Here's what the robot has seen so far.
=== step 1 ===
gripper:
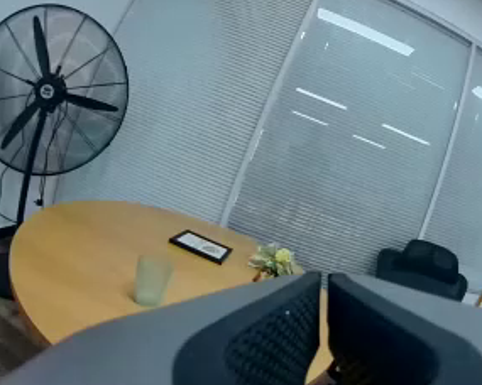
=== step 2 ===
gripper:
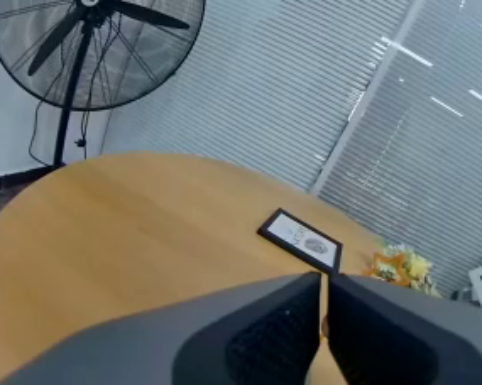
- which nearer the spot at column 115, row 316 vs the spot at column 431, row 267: the spot at column 115, row 316
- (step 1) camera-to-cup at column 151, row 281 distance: 0.55 metres
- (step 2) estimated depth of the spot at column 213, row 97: 1.05 metres
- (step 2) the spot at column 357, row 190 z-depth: 0.93 metres
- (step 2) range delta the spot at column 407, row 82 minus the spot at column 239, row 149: -0.33 metres
